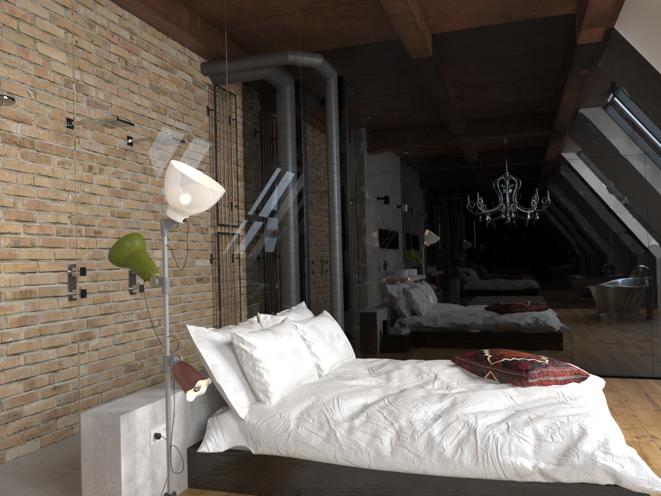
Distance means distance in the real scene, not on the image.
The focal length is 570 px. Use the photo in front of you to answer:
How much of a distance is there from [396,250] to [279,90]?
6.69 feet

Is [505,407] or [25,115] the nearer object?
[505,407]

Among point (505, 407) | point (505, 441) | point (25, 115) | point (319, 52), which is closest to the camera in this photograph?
point (505, 441)

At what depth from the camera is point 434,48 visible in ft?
18.8

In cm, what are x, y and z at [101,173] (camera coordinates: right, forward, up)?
(-107, 266, 35)

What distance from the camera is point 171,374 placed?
124 inches

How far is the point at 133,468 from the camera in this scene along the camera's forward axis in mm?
2498

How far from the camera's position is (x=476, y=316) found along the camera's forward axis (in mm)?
5573

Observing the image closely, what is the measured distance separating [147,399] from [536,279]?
12.9 ft

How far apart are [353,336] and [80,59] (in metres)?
4.06

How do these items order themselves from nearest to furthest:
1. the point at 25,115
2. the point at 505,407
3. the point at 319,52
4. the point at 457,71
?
the point at 505,407
the point at 25,115
the point at 457,71
the point at 319,52

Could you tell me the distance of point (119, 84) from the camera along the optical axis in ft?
9.19

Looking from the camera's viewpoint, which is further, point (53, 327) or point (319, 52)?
point (319, 52)

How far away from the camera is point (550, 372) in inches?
126

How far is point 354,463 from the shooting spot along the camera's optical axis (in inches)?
102

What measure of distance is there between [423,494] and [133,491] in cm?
127

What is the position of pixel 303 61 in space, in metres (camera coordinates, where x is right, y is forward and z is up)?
(-0.26, 5.35, 1.74)

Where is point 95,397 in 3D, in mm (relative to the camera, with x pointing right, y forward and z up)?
(-1059, 2576, -672)

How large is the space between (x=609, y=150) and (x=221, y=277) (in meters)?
3.75

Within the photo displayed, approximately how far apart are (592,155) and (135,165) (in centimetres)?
417

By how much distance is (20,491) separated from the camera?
2.92 m

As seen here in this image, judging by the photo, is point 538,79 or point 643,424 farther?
point 538,79

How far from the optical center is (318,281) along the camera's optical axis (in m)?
6.09
